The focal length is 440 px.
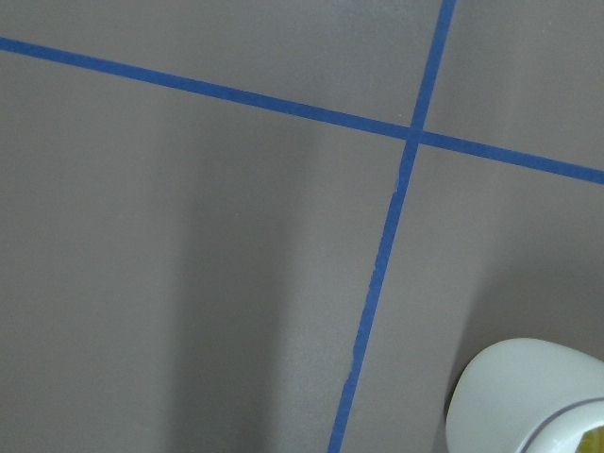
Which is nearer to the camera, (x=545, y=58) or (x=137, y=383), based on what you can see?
(x=545, y=58)

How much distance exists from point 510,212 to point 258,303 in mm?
212

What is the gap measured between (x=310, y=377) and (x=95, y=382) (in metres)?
0.184

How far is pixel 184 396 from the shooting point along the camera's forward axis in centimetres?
36.7

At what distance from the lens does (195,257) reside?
0.358m

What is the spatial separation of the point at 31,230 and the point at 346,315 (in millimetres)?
272

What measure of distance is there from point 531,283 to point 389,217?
0.402 ft

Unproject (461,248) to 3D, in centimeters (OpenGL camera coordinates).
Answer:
(12.5, -1.9, -34.4)

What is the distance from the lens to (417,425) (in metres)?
0.355

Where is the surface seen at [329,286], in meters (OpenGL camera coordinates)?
(0.022, -0.050, -0.353)

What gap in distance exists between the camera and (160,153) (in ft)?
1.162

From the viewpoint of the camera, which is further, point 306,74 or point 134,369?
point 134,369

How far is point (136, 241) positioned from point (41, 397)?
0.533ft

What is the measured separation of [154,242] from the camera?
359 mm

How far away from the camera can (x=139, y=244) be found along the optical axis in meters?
0.360

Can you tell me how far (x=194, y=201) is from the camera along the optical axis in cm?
35.5

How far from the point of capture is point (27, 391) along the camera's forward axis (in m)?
0.376

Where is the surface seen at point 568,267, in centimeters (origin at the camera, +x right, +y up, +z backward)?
(20.7, -3.3, -33.9)

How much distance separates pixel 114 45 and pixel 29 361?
0.906 feet

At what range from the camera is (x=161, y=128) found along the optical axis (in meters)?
0.353
